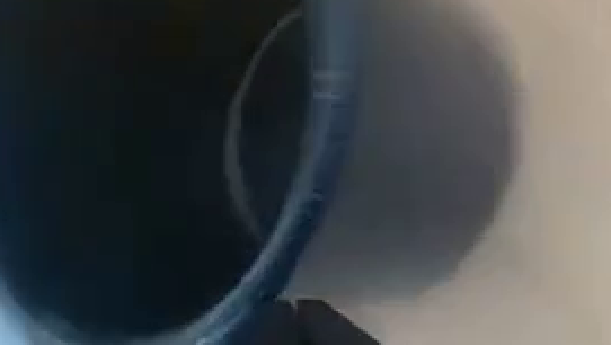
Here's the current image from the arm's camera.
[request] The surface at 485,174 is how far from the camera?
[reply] The camera is 17.6 cm from the surface at 485,174.
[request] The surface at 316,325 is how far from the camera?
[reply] The camera is 9.5 cm from the surface at 316,325.
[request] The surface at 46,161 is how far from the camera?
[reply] The camera is 15.7 cm from the surface at 46,161.
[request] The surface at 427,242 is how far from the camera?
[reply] The camera is 18.3 cm from the surface at 427,242.
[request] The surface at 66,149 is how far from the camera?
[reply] The camera is 16.2 cm from the surface at 66,149.
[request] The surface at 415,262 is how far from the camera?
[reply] The camera is 18.5 cm from the surface at 415,262.
